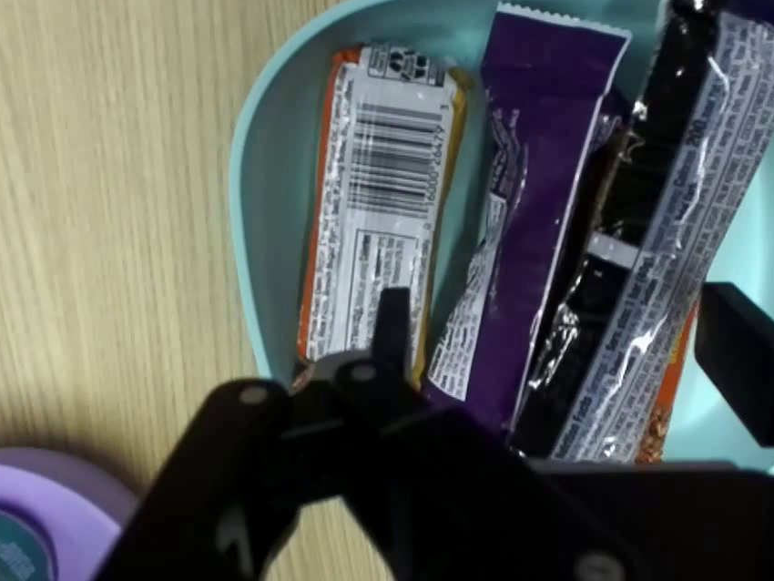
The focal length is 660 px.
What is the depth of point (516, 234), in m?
0.19
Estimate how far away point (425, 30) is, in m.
0.21
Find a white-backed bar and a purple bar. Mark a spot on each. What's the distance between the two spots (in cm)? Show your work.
White-backed bar: at (392, 172), depth: about 19.8 cm
Purple bar: at (538, 161), depth: about 18.5 cm
Difference across the image: about 4.2 cm
Depth difference = 19.8 - 18.5 = 1.3 cm
Distance = sqrt(difference across the image^2 + depth difference^2) = sqrt(4.2^2 + 1.3^2) = 4.4 cm
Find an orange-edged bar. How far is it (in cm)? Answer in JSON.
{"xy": [671, 382], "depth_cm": 19.8}
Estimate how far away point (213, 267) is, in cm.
24.4
